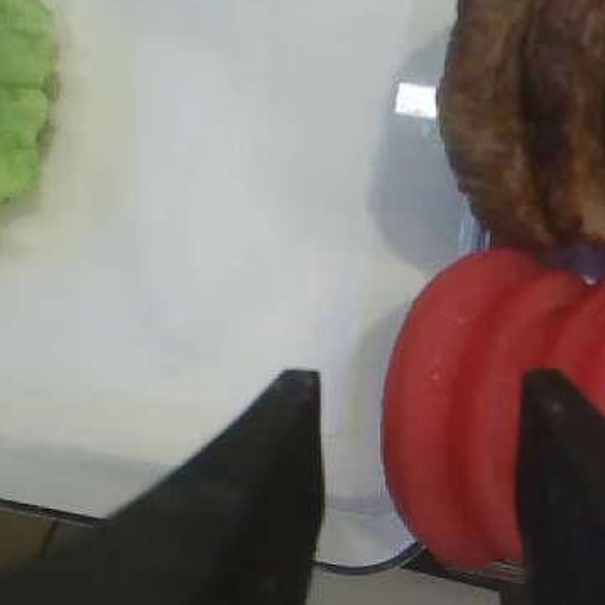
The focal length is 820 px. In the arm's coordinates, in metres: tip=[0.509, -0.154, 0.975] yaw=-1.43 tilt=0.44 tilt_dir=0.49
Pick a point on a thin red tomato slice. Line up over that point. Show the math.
Thin red tomato slice: at (457, 299)
Spot straight below the gripper: (469, 374)
Gap right in the picture ≈ -0.004 m
Gap up in the picture ≈ 0.018 m
Picture right, in the arm's axes = (cos(yaw), sin(yaw)) = (cos(-1.43), sin(-1.43)) = (0.140, -0.990)
Picture up, in the arm's axes = (-sin(yaw), cos(yaw)) = (0.990, 0.140)
Move = gap right · picture right + gap up · picture up = -0.004 · (0.140, -0.990) + 0.018 · (0.990, 0.140) = (0.017, 0.006) m
New position = tip + move = (0.509, -0.154) + (0.017, 0.006) = (0.526, -0.148) m
Length of the move = √(0.017² + 0.006²) = 0.018 m
Lined up already (within 0.02 m)? 0.018 < 0.02, so yes
